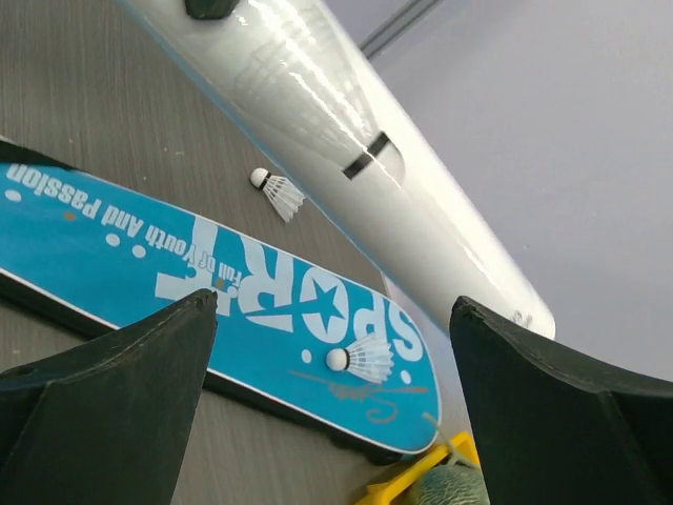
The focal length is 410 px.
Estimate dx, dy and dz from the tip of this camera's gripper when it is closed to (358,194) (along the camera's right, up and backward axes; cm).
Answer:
(1.2, 4.5, -4.3)

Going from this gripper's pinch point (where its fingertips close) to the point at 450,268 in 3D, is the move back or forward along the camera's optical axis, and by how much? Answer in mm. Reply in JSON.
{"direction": "forward", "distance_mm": 71}

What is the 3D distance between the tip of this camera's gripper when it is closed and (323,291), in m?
0.404

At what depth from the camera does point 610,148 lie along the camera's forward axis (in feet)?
1.835

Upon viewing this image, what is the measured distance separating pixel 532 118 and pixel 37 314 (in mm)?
664

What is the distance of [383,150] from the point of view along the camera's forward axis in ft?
0.611

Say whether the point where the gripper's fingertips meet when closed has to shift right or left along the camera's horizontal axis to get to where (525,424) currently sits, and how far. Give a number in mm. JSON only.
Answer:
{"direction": "right", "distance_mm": 44}

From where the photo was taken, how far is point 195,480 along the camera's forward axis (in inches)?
13.56

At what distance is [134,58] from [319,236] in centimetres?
33.3

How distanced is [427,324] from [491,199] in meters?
0.232

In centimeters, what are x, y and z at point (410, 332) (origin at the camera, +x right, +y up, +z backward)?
(11.9, -13.2, -67.5)

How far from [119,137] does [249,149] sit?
0.193 meters

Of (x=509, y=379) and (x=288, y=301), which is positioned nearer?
(x=509, y=379)

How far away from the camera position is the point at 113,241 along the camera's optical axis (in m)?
0.359

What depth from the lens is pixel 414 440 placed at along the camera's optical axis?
54.9cm

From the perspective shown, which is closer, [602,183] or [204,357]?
[204,357]

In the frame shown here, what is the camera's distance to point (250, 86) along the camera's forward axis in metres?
0.163

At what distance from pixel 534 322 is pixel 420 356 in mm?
432

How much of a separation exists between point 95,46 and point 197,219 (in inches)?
9.21

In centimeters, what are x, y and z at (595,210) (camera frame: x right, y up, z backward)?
(35.5, 5.7, -56.3)

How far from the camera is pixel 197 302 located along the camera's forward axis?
0.432ft

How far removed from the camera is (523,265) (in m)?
0.613

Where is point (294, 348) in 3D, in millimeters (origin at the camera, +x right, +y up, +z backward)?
(-50, -111, -474)

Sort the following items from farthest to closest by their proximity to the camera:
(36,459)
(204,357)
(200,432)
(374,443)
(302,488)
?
(374,443) → (302,488) → (200,432) → (204,357) → (36,459)

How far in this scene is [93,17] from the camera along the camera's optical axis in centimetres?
47.2

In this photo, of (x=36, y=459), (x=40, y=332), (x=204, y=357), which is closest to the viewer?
(x=36, y=459)

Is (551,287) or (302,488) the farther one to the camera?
(551,287)
